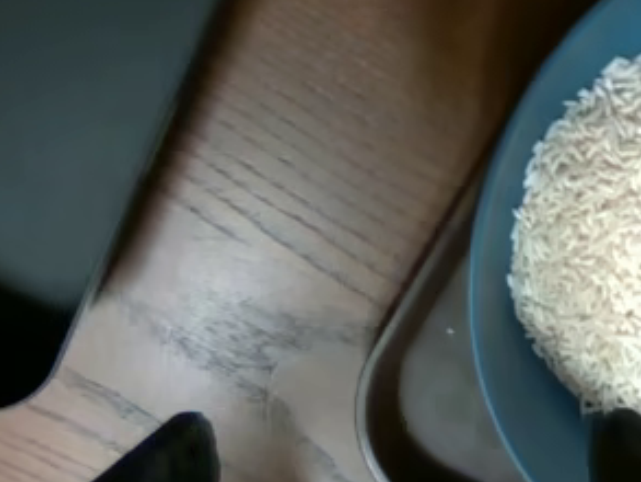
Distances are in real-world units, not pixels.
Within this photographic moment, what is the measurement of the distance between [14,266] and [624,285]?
196mm

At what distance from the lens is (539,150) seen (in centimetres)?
20.5

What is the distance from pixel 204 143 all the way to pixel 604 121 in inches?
4.88

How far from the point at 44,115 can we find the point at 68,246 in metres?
0.042

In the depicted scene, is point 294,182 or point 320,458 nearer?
point 294,182

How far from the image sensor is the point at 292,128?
225 mm

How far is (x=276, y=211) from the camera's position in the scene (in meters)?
0.233

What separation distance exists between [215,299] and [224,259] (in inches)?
0.55

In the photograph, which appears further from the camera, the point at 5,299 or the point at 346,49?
the point at 5,299

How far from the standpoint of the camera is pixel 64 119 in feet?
0.749

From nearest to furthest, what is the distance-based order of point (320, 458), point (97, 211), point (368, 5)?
point (368, 5) → point (97, 211) → point (320, 458)

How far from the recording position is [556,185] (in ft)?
0.685

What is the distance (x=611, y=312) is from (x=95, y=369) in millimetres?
173

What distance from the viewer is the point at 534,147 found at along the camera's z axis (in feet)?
0.668

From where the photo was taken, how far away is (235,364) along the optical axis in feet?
0.816

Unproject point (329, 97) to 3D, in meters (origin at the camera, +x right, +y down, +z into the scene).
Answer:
(0.003, -0.045, 0.221)

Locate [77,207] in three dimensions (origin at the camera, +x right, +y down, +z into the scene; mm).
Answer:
(-76, -11, 236)

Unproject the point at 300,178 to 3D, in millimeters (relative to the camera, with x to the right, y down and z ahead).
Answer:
(-6, -20, 229)

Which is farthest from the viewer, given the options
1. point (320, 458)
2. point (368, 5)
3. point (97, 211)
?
point (320, 458)

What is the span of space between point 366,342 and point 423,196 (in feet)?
0.176

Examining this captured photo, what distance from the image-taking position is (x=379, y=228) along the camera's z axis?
0.231 m

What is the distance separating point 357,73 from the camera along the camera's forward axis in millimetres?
218

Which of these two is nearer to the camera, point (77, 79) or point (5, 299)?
point (77, 79)
